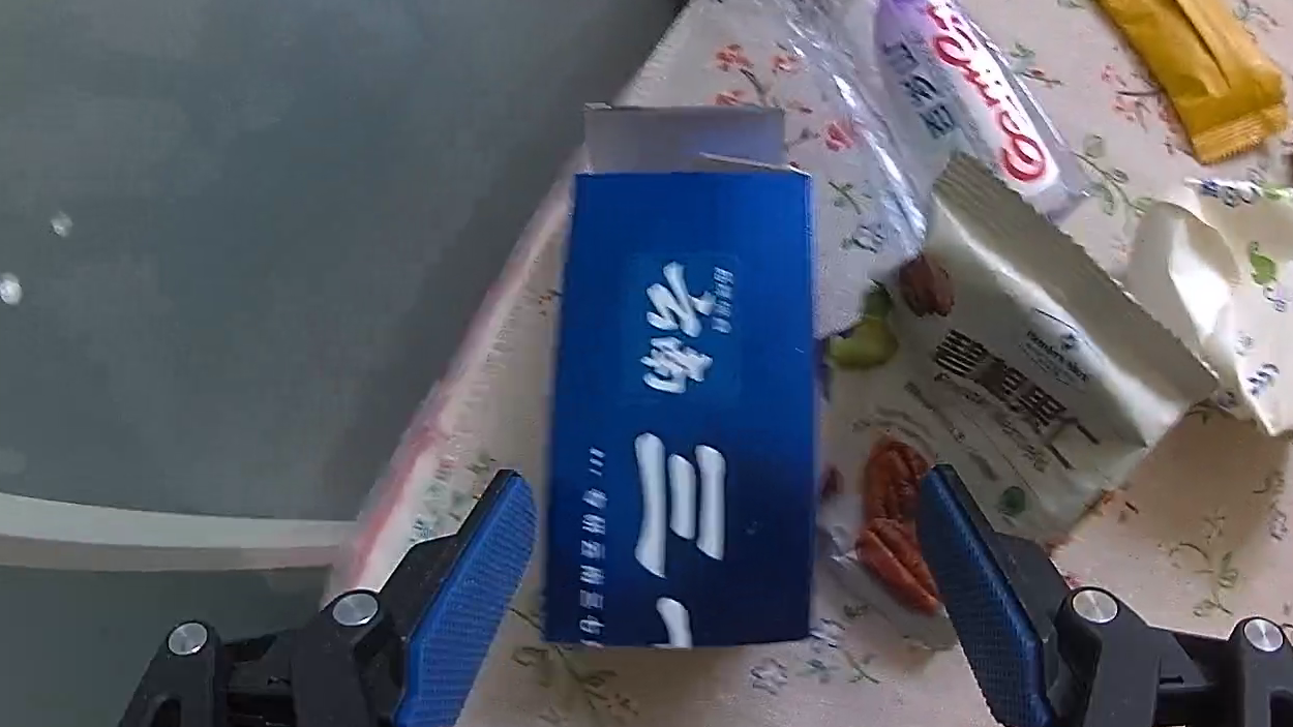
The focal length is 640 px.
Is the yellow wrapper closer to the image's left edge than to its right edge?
no
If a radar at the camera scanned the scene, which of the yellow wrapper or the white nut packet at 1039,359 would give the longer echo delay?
the yellow wrapper
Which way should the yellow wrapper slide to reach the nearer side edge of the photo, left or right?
right
